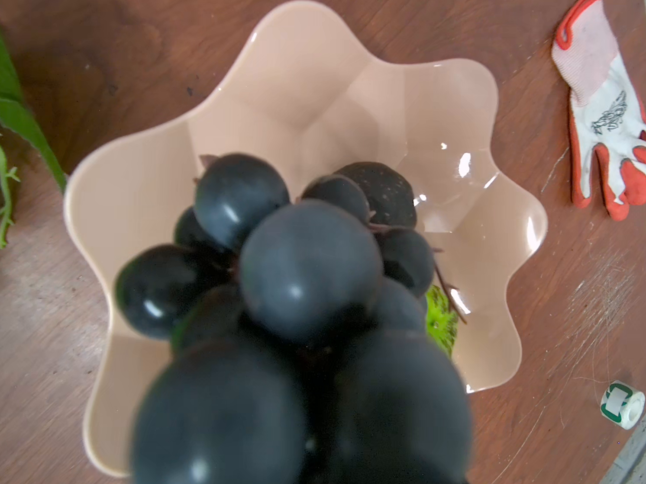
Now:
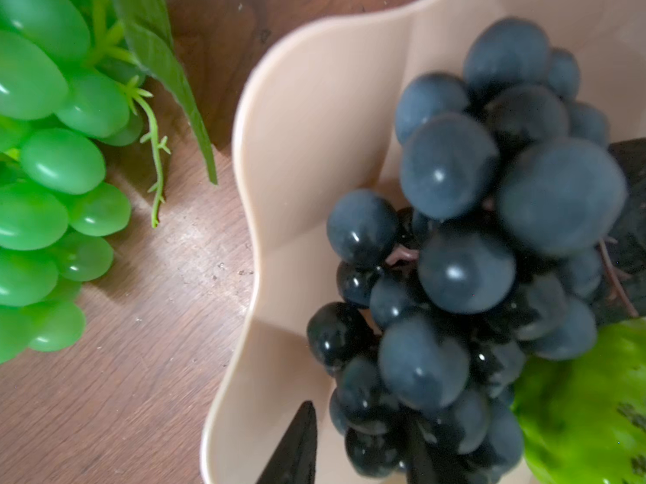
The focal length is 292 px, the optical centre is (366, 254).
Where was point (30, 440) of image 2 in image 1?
out of view
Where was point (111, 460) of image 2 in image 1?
out of view
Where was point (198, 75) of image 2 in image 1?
[47, 117]
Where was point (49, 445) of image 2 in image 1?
out of view
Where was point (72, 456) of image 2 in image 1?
out of view
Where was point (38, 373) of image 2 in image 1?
out of view
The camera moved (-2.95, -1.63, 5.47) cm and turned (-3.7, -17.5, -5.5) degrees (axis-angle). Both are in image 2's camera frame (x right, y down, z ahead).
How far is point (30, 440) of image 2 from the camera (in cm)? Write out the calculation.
In image 1: out of view, so can't triangulate
Depth ~ 15.1 cm
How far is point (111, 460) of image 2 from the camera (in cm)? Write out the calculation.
In image 1: out of view, so can't triangulate
Depth ~ 16.0 cm
